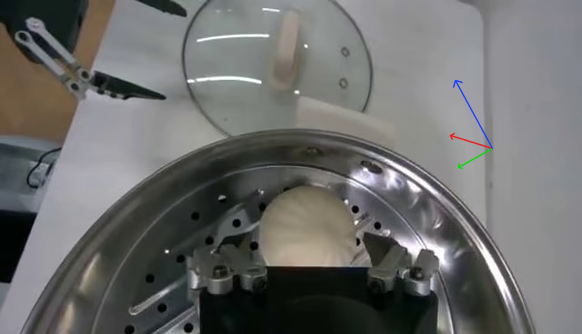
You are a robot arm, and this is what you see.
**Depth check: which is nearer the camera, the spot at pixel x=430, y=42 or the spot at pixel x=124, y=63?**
The spot at pixel x=124, y=63.

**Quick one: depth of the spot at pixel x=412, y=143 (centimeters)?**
Approximately 45.8 cm.

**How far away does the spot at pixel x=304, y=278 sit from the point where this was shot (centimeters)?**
Approximately 15.1 cm.

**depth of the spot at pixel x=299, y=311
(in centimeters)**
Approximately 12.8 cm.

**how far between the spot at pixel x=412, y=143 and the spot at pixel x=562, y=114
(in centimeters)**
Approximately 18.0 cm.

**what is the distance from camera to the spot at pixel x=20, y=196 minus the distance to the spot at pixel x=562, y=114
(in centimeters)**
Approximately 38.6 cm.

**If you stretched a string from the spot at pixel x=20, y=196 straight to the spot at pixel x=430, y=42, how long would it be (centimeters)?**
Approximately 100.7 cm.

